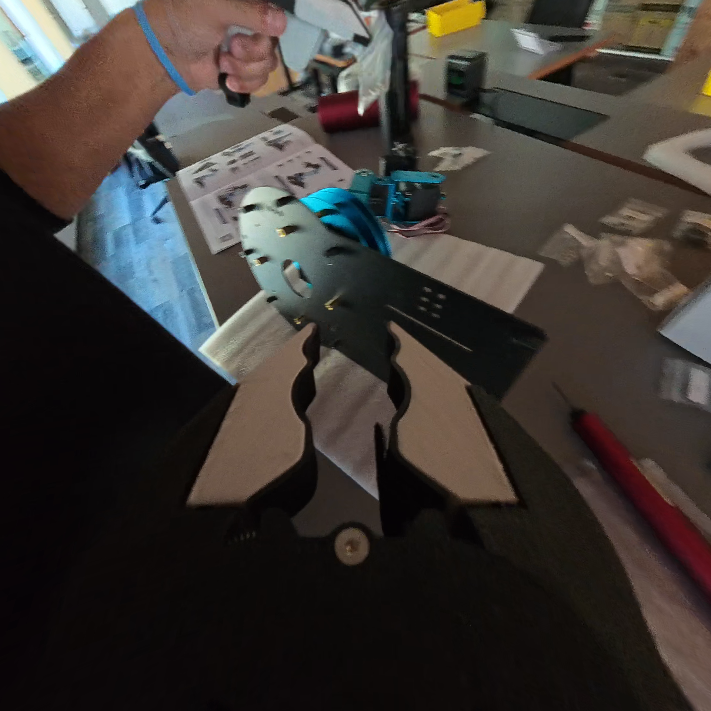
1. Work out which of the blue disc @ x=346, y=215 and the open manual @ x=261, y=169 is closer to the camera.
The blue disc.
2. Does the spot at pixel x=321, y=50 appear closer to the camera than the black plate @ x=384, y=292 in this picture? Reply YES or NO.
NO.
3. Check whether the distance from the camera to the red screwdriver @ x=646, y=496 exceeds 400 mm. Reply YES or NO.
NO.
